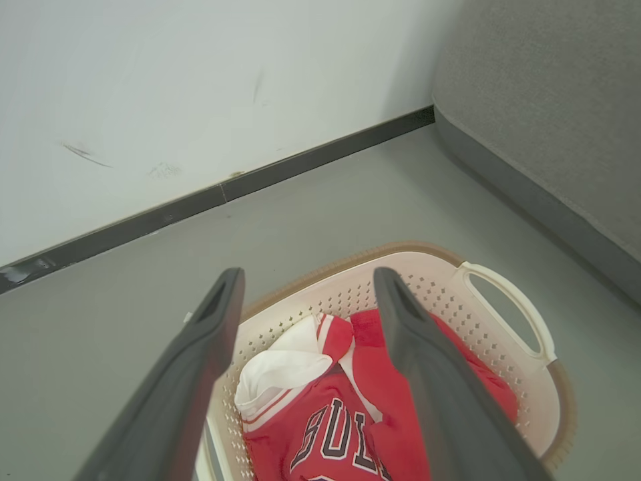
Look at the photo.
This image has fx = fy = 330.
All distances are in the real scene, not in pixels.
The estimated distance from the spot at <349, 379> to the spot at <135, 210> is forty-five centimetres.
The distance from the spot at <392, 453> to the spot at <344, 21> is fifty-four centimetres.
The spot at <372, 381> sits thirty-two centimetres from the camera.
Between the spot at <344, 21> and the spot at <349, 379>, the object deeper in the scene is the spot at <344, 21>.
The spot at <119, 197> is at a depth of fifty-one centimetres.
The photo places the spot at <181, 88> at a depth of forty-four centimetres.
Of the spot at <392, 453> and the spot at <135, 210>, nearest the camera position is the spot at <392, 453>.
